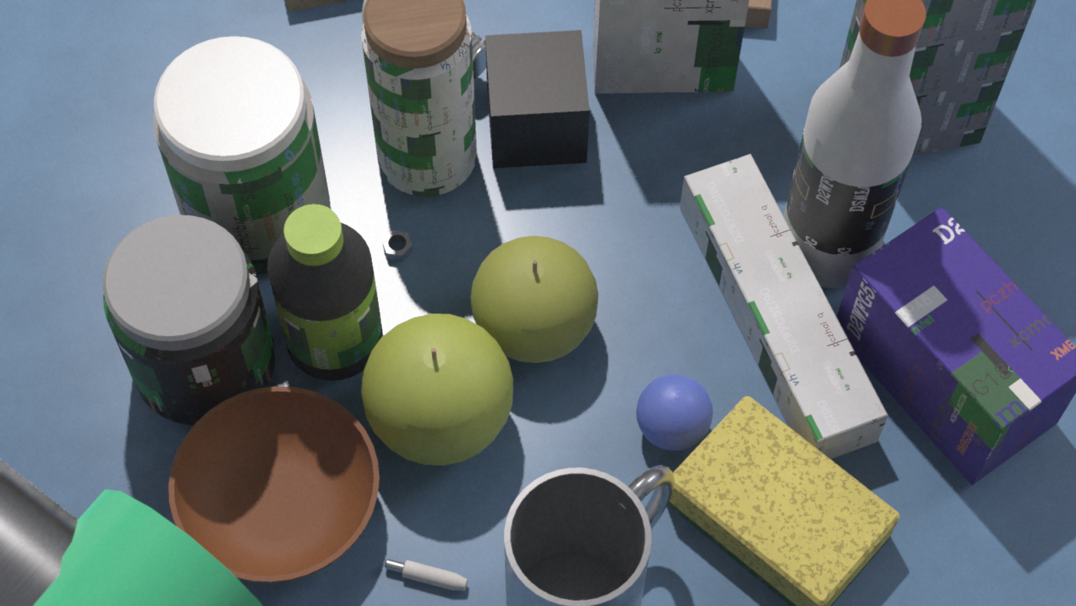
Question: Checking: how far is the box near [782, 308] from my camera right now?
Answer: It's roughly 1065 mm from the lens.

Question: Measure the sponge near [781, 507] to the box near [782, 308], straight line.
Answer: Estimated: 118 mm.

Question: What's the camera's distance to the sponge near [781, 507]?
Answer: Looks like 1014 mm.

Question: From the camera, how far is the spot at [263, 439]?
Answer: The depth is 1058 mm.

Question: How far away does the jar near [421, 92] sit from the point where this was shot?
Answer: Roughly 1037 mm.

